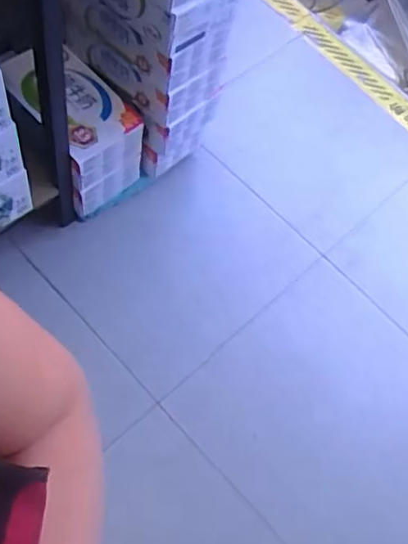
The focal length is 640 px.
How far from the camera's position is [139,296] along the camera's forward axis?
1752mm

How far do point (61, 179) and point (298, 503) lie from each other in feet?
3.27

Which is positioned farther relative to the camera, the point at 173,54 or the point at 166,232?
the point at 166,232

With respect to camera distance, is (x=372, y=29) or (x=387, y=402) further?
(x=372, y=29)

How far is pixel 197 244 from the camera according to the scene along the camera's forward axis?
72.22 inches

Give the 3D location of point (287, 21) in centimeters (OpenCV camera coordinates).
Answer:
(30.6, -91.5, 231.0)

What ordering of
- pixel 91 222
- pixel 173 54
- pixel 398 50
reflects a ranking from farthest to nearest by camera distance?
pixel 398 50, pixel 91 222, pixel 173 54

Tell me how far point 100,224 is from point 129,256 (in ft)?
0.45

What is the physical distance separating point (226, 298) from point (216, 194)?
33.6 centimetres

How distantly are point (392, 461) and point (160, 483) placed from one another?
560 mm

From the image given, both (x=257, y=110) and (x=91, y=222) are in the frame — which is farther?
(x=257, y=110)

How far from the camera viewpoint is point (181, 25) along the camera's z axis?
132.3 cm

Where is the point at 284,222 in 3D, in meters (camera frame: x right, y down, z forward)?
(0.237, -0.146, 1.879)

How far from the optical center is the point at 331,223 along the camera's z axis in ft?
6.15

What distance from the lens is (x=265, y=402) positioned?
162.4cm

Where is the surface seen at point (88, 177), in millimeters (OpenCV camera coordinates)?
(-297, -245, 1640)

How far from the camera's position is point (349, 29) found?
241.4cm

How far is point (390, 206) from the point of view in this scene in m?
1.87

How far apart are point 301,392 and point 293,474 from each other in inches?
8.13

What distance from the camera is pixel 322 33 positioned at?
7.619 ft

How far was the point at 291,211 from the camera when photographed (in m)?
1.90

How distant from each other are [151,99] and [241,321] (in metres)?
0.62

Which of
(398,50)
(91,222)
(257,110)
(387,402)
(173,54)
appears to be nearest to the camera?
(173,54)
